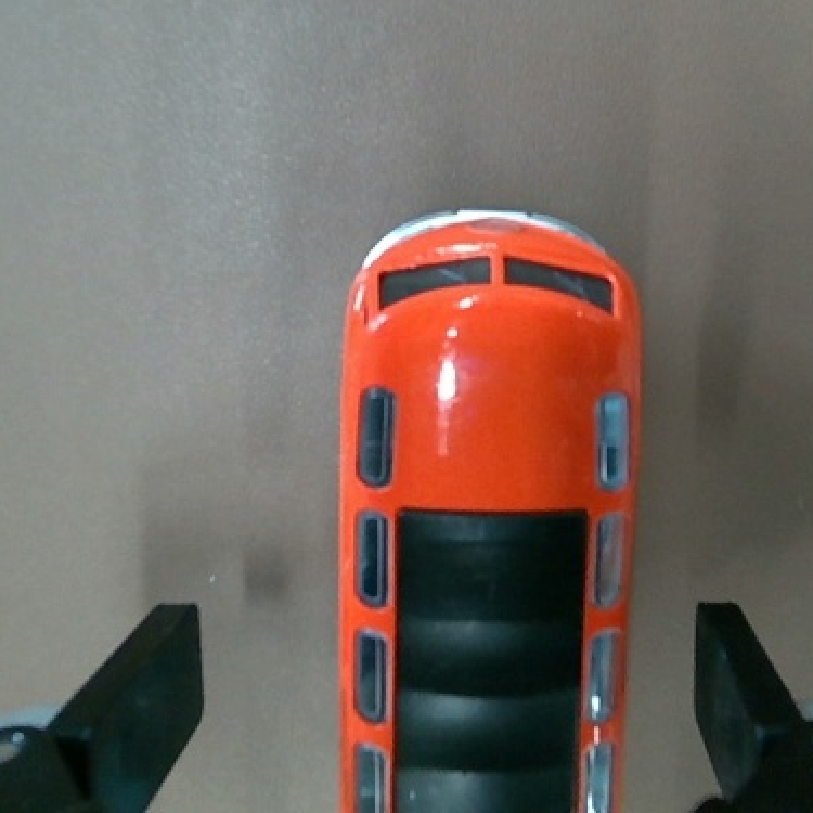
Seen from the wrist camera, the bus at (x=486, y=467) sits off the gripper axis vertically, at 4.2 cm up.
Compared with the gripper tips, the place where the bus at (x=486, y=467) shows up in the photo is higher.
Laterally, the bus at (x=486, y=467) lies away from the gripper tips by 0.8 cm right.
